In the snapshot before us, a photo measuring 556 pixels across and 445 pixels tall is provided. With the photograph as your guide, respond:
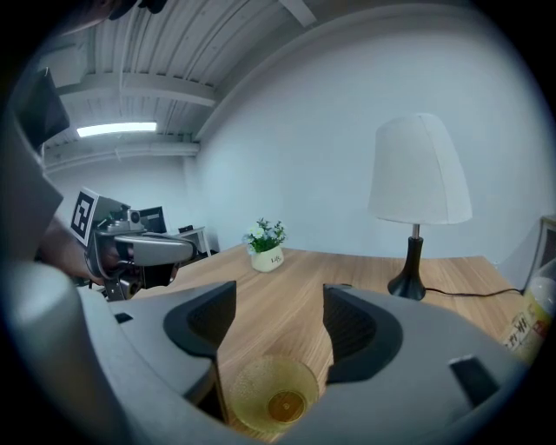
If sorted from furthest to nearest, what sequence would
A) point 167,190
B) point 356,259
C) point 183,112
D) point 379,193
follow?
point 167,190, point 183,112, point 356,259, point 379,193

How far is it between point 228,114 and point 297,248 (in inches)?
62.80

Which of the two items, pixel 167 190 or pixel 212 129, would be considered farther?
pixel 167 190

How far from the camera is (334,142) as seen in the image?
26.92 inches

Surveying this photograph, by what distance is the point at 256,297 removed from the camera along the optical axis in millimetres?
262

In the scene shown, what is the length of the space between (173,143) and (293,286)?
8.155 feet

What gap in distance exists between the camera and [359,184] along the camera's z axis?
0.66 metres

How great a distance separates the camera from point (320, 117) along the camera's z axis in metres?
0.68

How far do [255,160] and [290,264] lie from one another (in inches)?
39.96

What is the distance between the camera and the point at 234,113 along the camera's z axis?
1.14 m

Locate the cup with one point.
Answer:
(270,395)

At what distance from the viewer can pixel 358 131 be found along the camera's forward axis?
57.7 cm

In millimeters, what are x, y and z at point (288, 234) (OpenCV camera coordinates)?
(87, 120, 1073)

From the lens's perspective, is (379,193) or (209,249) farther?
(209,249)

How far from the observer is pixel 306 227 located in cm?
95.7

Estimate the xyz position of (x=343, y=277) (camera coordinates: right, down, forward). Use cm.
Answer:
(15.3, 13.6, 27.7)

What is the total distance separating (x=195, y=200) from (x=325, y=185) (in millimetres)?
2205

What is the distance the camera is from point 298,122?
785 mm
